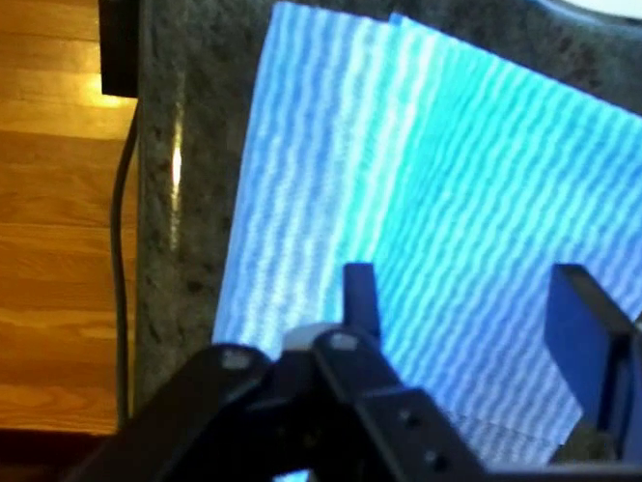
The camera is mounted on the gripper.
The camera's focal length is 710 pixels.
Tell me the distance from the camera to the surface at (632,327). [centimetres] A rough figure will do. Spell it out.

Thirteen centimetres

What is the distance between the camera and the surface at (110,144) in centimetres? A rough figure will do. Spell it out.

One hundred sixteen centimetres

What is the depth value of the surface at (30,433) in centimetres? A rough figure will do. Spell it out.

One hundred thirty-four centimetres

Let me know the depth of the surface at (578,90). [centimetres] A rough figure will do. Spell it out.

Twenty-five centimetres

